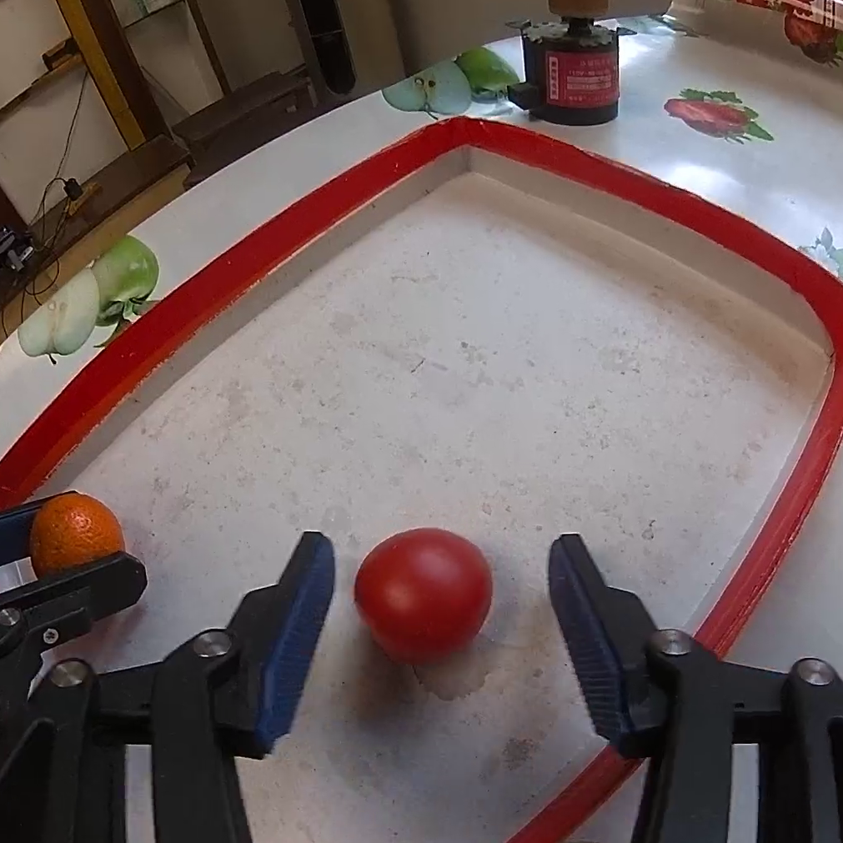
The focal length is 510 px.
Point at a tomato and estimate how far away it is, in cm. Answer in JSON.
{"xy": [424, 604], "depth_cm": 10.6}
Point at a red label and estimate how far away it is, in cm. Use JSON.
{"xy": [575, 75], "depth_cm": 23.4}
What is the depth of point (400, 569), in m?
0.110
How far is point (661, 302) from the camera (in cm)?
17.3
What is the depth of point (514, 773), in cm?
10.3
